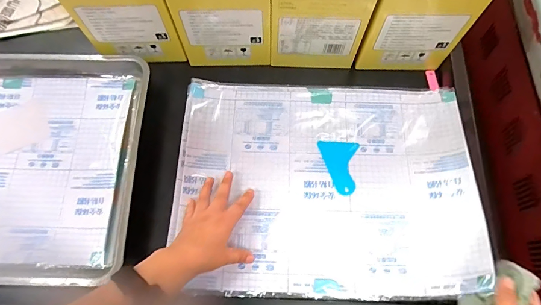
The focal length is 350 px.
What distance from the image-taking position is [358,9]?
527mm

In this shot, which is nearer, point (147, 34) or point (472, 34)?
point (147, 34)

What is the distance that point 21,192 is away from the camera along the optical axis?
1.946 ft

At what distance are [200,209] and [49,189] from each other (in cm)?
28.4

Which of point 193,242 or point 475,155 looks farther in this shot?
point 475,155

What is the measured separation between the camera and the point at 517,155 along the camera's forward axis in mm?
1179

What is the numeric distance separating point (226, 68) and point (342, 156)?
29.5 centimetres

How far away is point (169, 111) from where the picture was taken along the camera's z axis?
26.45 inches

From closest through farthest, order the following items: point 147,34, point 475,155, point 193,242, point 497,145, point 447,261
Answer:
point 193,242 < point 447,261 < point 475,155 < point 147,34 < point 497,145

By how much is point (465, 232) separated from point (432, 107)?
21.7cm

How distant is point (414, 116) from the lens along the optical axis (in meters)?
0.604

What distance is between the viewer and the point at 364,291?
51.7 cm

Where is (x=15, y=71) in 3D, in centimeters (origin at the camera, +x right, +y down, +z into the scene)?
(-48.3, -15.4, 66.3)

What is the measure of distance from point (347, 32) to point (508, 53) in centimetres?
91.1

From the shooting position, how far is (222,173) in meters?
0.577

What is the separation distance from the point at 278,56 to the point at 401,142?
271 mm

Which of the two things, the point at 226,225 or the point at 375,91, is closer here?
the point at 226,225

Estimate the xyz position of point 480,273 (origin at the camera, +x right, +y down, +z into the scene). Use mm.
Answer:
(278, 160, 463)

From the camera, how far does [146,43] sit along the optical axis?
24.69 inches

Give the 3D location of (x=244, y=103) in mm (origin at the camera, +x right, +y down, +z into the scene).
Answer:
(-47, -86, 622)

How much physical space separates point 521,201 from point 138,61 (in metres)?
1.259

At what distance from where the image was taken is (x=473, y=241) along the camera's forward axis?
1.613 feet

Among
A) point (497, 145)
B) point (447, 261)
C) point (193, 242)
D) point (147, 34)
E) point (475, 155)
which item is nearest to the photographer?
point (193, 242)
